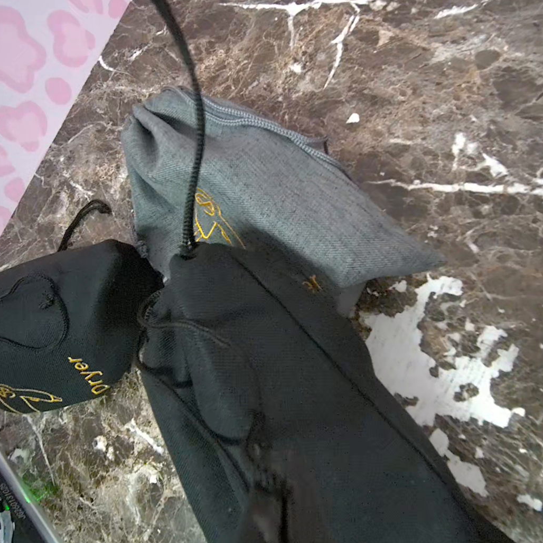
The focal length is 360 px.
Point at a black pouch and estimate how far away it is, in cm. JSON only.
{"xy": [37, 331], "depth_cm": 25.4}
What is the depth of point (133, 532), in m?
0.083
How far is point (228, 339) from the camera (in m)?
0.156
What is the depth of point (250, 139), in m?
0.218
